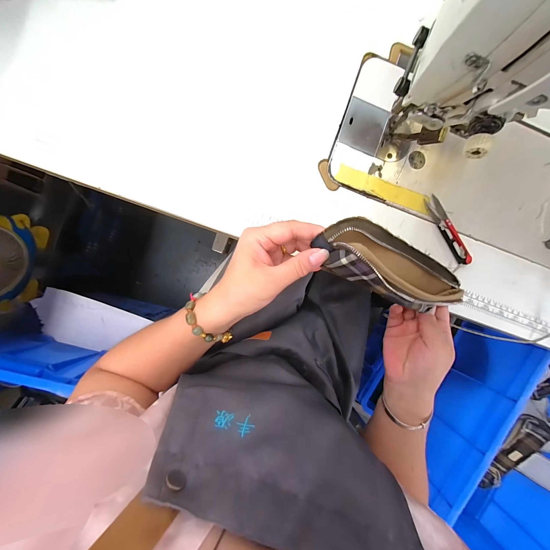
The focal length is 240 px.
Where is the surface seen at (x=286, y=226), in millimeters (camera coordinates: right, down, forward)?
(11, -47, 228)

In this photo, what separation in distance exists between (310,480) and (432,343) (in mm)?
197

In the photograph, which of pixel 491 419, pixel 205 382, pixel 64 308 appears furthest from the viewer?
pixel 64 308

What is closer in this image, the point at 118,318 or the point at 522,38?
the point at 522,38

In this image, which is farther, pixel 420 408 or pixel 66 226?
pixel 66 226

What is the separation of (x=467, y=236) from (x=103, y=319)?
0.795m

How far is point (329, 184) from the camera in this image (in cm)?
32.5

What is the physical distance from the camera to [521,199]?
342mm

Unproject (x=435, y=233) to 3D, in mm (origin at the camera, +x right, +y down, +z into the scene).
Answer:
(224, -57, 334)

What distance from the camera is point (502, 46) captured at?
16.0 centimetres

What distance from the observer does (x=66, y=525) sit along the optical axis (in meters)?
0.144

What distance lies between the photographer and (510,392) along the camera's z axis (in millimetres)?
451

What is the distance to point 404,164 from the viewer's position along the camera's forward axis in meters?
0.331

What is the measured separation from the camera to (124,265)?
1.028m

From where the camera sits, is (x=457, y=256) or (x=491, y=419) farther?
(x=491, y=419)

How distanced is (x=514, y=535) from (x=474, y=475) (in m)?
0.328

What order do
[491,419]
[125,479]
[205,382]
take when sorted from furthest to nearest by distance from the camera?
[491,419]
[205,382]
[125,479]

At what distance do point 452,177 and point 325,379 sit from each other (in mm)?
359

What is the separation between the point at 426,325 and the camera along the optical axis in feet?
0.970

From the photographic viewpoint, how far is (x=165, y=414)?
0.216 meters

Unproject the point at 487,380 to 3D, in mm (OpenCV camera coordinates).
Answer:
(444, 222, 500)

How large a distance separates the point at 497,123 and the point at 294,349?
34.8 cm

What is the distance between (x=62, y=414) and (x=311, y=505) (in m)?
0.211
